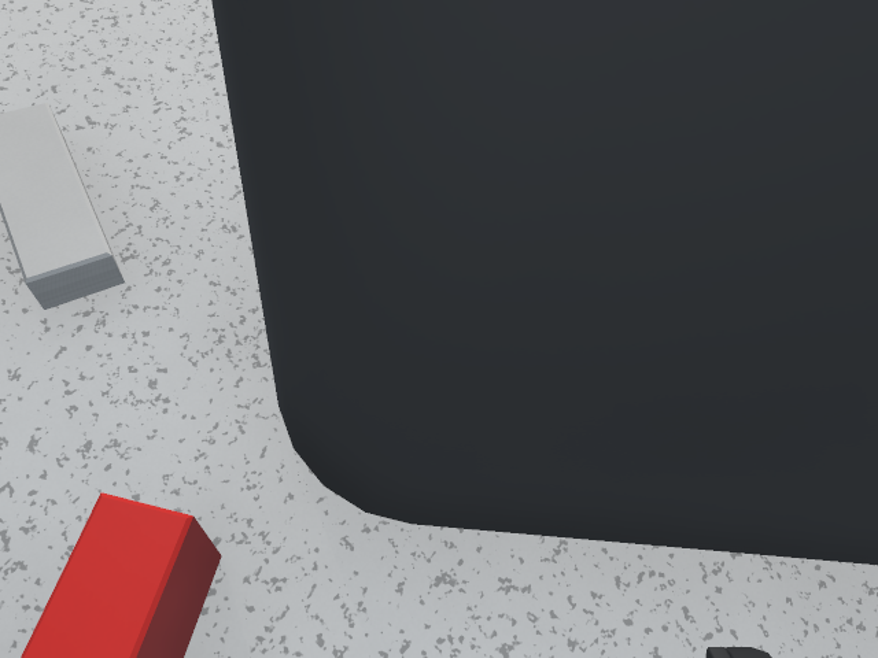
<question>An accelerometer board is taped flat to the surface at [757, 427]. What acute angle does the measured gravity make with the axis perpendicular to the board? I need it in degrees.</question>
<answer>90 degrees.</answer>
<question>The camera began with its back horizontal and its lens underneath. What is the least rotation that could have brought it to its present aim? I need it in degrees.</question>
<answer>30 degrees.</answer>
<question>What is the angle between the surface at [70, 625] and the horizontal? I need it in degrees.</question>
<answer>0 degrees.</answer>
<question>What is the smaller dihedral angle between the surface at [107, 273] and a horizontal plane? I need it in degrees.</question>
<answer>90 degrees.</answer>
